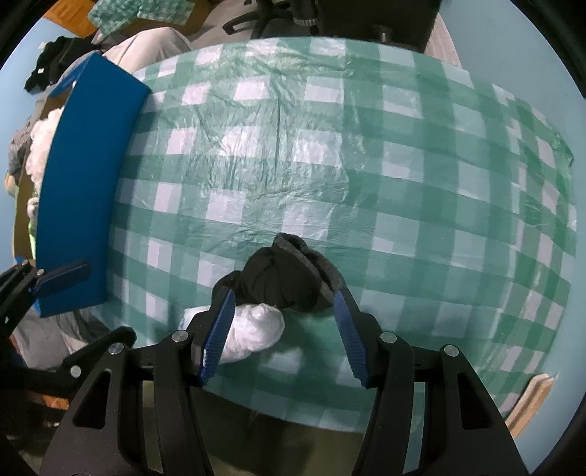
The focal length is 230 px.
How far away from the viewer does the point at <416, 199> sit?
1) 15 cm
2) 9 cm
1
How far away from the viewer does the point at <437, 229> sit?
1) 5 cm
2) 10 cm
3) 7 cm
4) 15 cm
4
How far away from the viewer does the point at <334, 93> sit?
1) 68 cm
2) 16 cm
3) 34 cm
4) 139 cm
2
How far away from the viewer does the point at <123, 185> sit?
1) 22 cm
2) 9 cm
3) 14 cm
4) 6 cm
1
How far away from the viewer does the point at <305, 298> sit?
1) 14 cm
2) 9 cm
1
